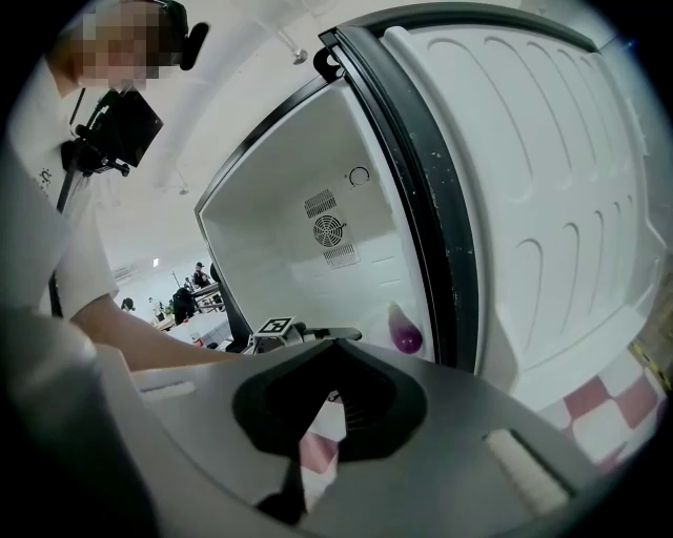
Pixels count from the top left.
What distance separates the round fan grille from the camera? Reply in plain English. That's 42.1cm.
To grasp the round fan grille, what opening width is needed? Reply in plain English. About 8.2cm.
